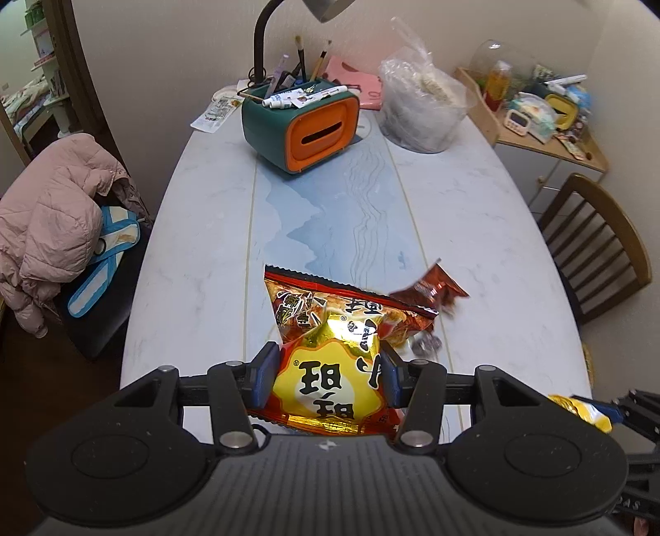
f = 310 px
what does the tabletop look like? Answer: It's a white marble-look top with a blue patterned strip down the middle and thin gold lines.
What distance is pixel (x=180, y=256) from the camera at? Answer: 47.7 cm
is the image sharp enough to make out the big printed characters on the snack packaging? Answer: Yes, the large black characters on the yellow label are clear.
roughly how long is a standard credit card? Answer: A standard credit card is about 8.6 cm long.
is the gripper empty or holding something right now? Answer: It's holding a snack bag between its two jaws.
